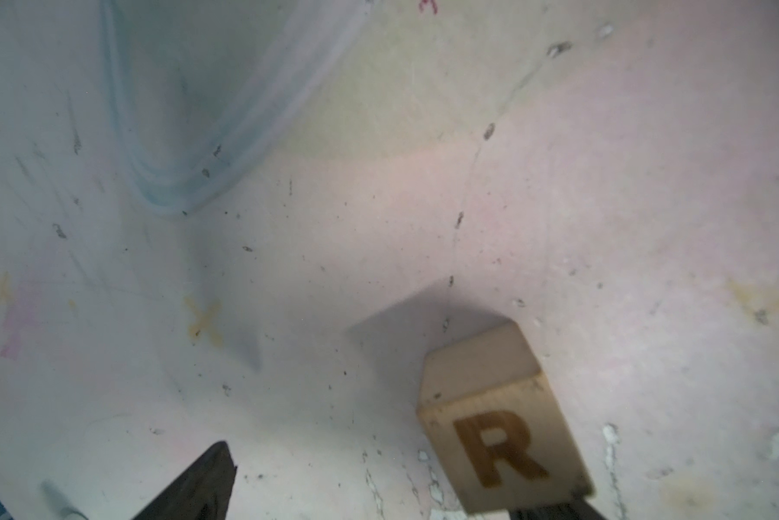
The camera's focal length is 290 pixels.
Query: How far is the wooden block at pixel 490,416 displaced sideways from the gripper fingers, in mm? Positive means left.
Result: -29
